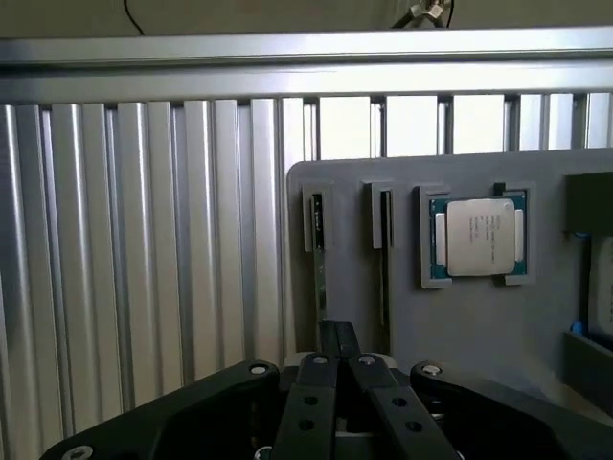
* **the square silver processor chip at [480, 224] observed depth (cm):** 20.6
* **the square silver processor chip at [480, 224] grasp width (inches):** 1.5
